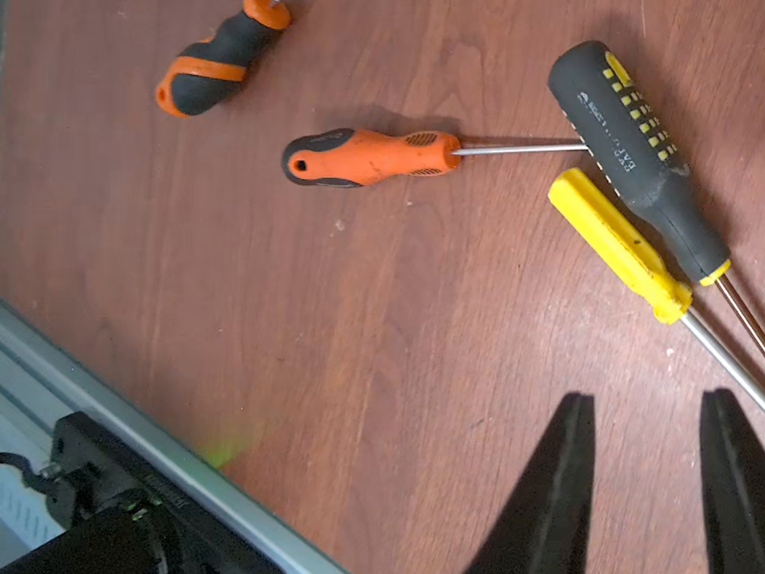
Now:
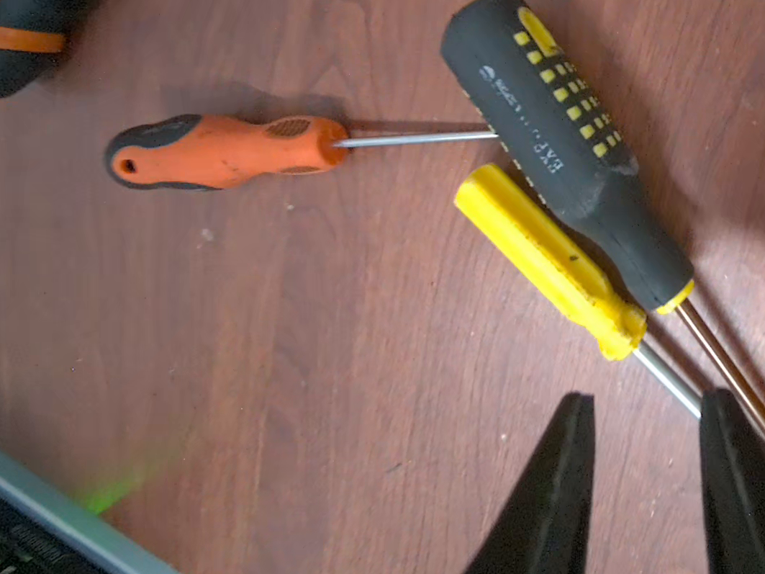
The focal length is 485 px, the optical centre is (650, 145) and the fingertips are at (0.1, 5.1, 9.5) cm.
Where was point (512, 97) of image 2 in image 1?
[600, 115]
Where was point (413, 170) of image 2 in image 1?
[510, 174]
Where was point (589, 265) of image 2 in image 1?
[648, 248]
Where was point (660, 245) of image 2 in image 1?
[705, 230]
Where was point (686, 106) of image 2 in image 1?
[726, 126]
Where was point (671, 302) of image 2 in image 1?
[713, 274]
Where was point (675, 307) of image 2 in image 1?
[715, 280]
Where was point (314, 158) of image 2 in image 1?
[439, 162]
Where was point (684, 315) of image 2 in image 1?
[723, 289]
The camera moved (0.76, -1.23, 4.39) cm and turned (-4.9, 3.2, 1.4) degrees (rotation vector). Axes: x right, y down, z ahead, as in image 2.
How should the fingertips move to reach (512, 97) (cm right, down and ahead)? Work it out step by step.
Same point in image 1: (600, 115)
Lens distortion: small
With the camera's turn undone = (600, 115) rotated by (4.9, -3.2, -1.4) degrees = (571, 74)
Disparity in x = 571 − 512 = 59 px
Pixels from centre = 571 − 650 = -79 px
Depth = (focal length × move right − pixels from centre × move ahead) ÷ disparity = (485 × 0.76 − (-79) × 4.39) ÷ 59 = (368.6 − (-346.81)) ÷ 59 = 715.41 ÷ 59 = 12.1 cm
Right of the camera = (x − centre x) × depth ÷ focal length = (512 − 650) × 12.1 ÷ 485 = -3.4 cm
Down from the camera = (y − centre y) × depth ÷ focal length = (97 − 145) × 12.1 ÷ 485 = -1.2 cm
Offset = (right, down, depth) − fingertips = (-3.4, -1.2, 12.1) − (0.1, 5.1, 9.5) = (-3.5, -6.3, 2.6) cm
If I closed now, would that point be between the fingertips? no
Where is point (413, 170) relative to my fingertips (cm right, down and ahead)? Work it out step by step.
Same point in image 1: (510, 174)
Lens distortion: small
With the camera's turn undone = (510, 174) rotated by (4.9, -3.2, -1.4) degrees = (481, 136)
Disparity in x = 481 − 413 = 68 px
Pixels from centre = 481 − 650 = -169 px
Depth = (focal length × move right − pixels from centre × move ahead) ÷ disparity = (485 × 0.76 − (-169) × 4.39) ÷ 68 = (368.6 − (-741.91)) ÷ 68 = 1110.51 ÷ 68 = 16.3 cm
Right of the camera = (x − centre x) × depth ÷ focal length = (413 − 650) × 16.3 ÷ 485 = -8.0 cm
Down from the camera = (y − centre y) × depth ÷ focal length = (170 − 145) × 16.3 ÷ 485 = 0.8 cm
Offset = (right, down, depth) − fingertips = (-8.0, 0.8, 16.3) − (0.1, 5.1, 9.5) = (-8.1, -4.3, 6.8) cm
If I closed now, would that point be between the fingertips? no
